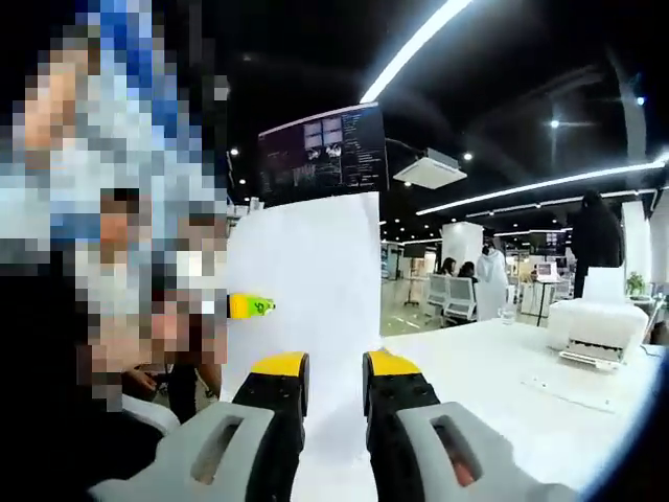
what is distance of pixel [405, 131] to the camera 2.55 m
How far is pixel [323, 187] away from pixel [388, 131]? 2.42 m
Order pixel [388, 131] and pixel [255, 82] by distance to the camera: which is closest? Pixel [255, 82]
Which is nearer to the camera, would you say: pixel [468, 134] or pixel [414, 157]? Pixel [468, 134]
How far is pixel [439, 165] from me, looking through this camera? 2.71 m
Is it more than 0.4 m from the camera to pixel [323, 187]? Yes
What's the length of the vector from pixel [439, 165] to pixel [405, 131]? 0.70 m
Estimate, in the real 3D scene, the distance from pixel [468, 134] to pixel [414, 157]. 0.93 m
